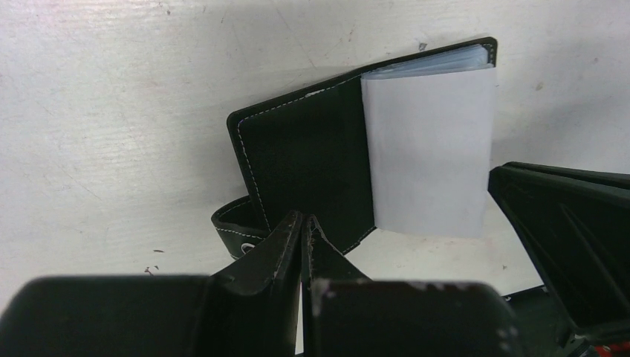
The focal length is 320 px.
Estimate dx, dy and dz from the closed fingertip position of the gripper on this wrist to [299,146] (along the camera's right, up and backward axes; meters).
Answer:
(-0.002, 0.034, -0.006)

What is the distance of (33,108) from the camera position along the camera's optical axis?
0.139 metres

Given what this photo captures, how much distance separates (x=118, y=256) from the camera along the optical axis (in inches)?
7.05

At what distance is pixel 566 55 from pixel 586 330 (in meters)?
0.165

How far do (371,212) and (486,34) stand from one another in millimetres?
122

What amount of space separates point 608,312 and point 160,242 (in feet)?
0.704

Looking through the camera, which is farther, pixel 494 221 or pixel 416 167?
pixel 494 221

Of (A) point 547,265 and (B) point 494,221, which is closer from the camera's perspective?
(A) point 547,265

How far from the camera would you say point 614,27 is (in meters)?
0.202

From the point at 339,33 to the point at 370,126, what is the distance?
0.049 m

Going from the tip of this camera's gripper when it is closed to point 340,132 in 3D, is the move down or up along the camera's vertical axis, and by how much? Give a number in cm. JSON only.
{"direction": "up", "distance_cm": 4.2}

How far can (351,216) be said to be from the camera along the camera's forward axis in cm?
19.0

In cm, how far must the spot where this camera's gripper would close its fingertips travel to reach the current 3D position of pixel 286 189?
1.9

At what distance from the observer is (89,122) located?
0.481ft

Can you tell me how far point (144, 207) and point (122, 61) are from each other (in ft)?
0.243

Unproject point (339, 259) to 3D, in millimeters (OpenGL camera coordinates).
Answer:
(7, -22, -90)

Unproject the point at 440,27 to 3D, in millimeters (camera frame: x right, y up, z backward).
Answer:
(69, 83, -172)

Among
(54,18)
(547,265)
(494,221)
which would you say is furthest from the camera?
(494,221)

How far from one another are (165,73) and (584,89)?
0.866ft

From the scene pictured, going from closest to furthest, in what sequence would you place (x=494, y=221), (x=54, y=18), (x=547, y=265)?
(x=54, y=18), (x=547, y=265), (x=494, y=221)

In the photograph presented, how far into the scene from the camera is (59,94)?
0.139m

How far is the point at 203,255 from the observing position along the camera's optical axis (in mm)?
193

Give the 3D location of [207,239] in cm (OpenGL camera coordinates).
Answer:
(-6.2, -3.3, -18.9)

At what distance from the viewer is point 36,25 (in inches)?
5.01

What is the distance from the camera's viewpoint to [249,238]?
0.143m

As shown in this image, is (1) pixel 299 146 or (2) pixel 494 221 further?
(2) pixel 494 221

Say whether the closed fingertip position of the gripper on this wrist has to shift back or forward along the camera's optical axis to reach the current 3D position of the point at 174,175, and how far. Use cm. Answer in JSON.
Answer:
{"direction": "forward", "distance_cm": 1.9}
